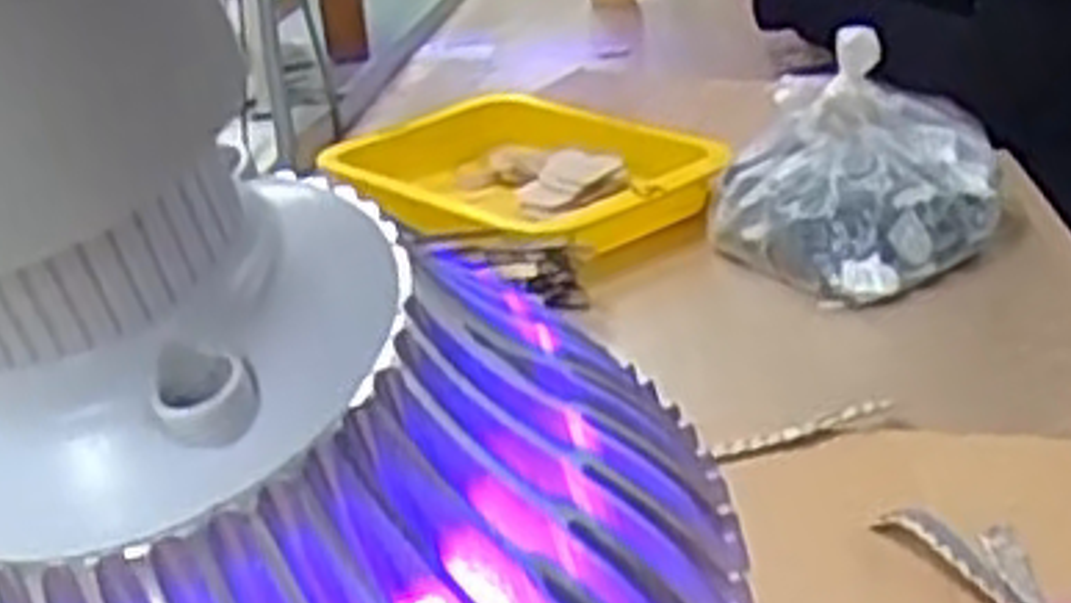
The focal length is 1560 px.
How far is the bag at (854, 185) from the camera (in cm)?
93.9
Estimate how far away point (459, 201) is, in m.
1.067
